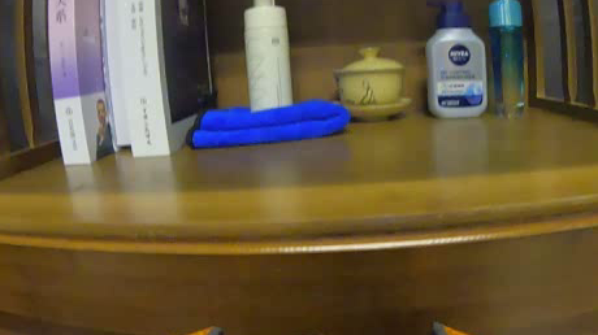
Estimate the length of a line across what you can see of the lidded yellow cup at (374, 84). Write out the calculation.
Actual size ~ 7.1 cm
Edges: (335, 91), (404, 79)
Size in the image = sqrt((404 - 335)**2 + (91 - 79)**2) = 70 px
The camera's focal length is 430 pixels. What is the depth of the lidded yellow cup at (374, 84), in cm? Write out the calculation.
Distance from the camera = focal length * actual size / size in the image = 430 * 7.1 / 70 = 43.6 cm
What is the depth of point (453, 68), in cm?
40.2
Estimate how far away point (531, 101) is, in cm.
48.3
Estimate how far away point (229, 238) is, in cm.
17.4
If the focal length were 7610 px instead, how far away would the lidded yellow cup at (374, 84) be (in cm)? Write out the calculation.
Distance from the camera = focal length * actual size / size in the image = 7610 * 7.1 / 70 = 771.9 cm
